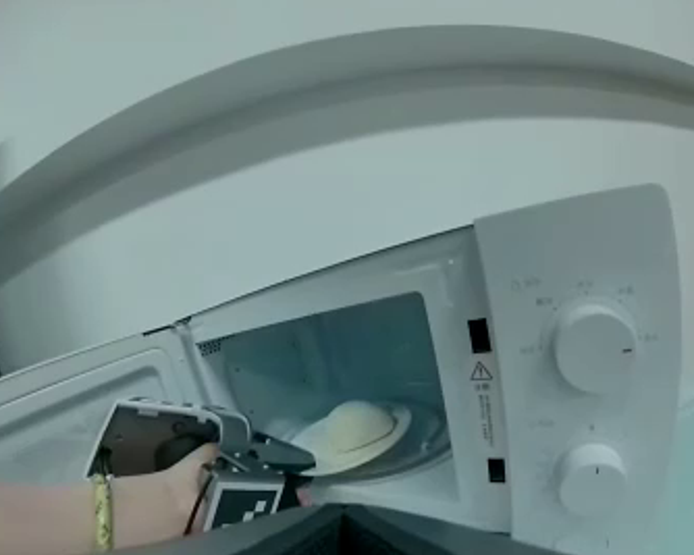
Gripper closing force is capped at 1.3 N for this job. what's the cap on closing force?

Closing force is capped at 1.3 N.

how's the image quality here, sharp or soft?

It's fairly soft and low-res, with a dull greenish tint.

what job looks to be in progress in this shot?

Someone is using a hand-held gripper to put a plate of food into a microwave or take it out.

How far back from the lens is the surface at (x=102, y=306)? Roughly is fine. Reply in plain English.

Its depth is about 70 cm.

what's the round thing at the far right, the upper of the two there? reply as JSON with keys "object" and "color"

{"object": "control knob", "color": "white"}

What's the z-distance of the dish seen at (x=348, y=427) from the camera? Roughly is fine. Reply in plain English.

Its depth is about 33 cm.

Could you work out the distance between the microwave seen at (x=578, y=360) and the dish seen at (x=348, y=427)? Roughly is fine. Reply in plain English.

Best guess: 27 cm.

